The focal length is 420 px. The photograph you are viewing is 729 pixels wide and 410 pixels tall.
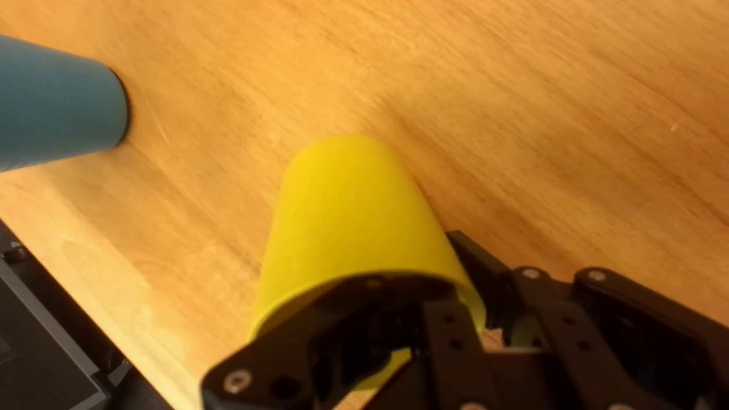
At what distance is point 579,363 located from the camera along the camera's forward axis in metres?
0.08

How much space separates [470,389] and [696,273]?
0.467ft

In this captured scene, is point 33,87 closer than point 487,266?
No

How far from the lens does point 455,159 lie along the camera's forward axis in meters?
0.19

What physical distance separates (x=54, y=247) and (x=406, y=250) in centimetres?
31.6

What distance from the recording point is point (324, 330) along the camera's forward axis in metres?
0.10

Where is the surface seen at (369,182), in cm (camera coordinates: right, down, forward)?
(0.1, -0.9, 15.6)

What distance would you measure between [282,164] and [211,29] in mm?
83

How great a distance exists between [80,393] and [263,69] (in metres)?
1.43

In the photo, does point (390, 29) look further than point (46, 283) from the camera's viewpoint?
No

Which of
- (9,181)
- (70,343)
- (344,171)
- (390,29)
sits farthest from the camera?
(70,343)

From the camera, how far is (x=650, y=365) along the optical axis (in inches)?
4.00

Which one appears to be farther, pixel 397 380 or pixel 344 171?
pixel 344 171

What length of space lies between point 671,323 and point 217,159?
0.22m

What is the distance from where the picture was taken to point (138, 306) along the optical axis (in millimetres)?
295

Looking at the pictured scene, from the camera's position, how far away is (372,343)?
122mm

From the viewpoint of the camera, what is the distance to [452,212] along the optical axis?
195 mm

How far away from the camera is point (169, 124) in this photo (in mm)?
251

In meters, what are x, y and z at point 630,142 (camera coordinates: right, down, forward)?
(0.103, -0.025, 0.162)

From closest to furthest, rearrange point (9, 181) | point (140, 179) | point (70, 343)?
1. point (140, 179)
2. point (9, 181)
3. point (70, 343)

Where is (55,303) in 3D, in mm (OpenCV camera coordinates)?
(-1109, 344, 1491)

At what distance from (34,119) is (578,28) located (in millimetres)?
249

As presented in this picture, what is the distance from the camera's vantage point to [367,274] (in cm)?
11.7
